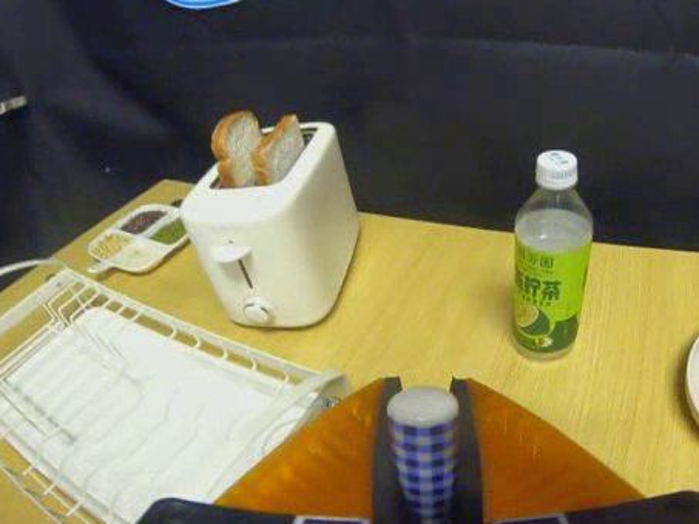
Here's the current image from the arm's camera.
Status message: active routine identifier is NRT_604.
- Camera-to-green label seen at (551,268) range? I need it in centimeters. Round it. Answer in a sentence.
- From where the picture was taken, the green label seen at (551,268) is about 34cm away.
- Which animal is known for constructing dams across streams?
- The beaver is known for constructing dams across streams.
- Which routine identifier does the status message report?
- NRT_604
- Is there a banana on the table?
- No, there is not.
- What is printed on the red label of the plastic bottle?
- The label on the bottle is green rather than red, and it bears Chinese characters.
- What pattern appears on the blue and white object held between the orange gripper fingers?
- Checked
